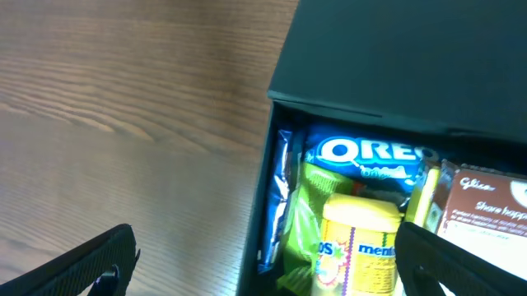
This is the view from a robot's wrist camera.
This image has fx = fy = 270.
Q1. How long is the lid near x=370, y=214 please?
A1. Roughly 5.2 cm

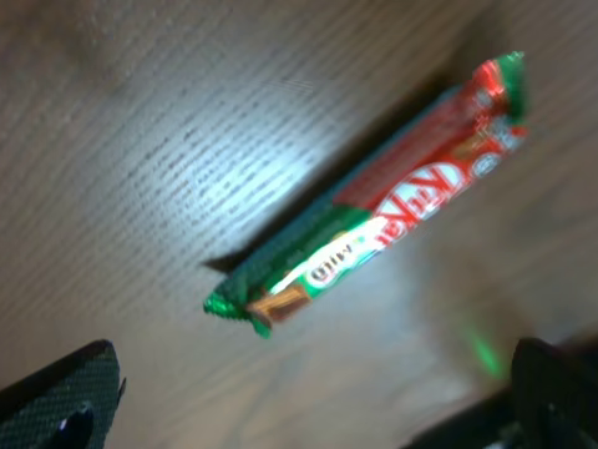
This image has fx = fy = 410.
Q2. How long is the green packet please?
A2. Roughly 13.2 cm

